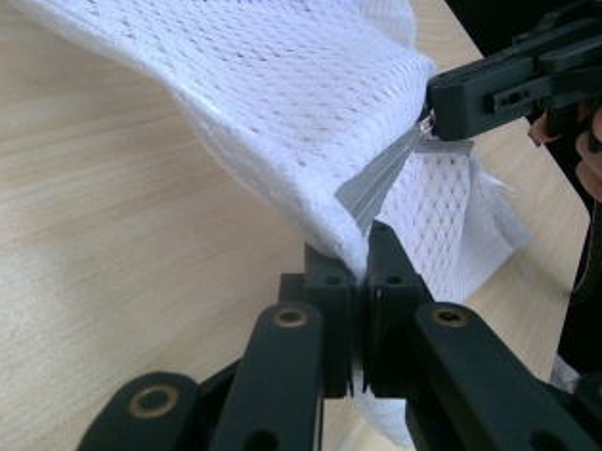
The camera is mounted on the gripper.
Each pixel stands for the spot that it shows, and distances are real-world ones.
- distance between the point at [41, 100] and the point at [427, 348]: 14 cm
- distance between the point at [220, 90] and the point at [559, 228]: 41 cm
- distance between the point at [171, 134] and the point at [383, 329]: 12 cm
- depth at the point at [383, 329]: 8 cm
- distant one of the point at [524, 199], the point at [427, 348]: The point at [524, 199]
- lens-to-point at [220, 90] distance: 13 cm
